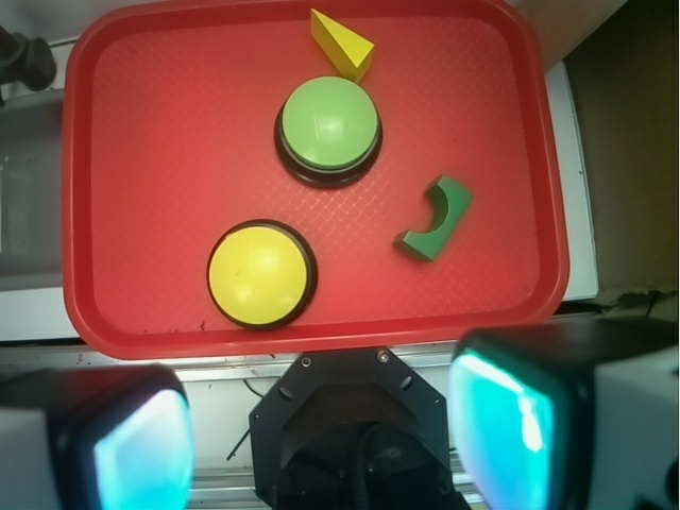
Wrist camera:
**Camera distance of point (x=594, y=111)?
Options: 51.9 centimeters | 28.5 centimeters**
28.5 centimeters

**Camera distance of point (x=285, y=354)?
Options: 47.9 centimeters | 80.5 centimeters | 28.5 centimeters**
28.5 centimeters

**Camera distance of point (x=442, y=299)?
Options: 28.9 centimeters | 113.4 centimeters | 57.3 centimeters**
28.9 centimeters

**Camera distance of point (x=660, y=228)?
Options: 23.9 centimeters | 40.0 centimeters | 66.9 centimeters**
23.9 centimeters

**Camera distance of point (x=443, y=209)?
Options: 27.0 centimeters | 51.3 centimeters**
27.0 centimeters

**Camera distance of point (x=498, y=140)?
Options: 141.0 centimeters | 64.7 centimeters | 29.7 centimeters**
29.7 centimeters

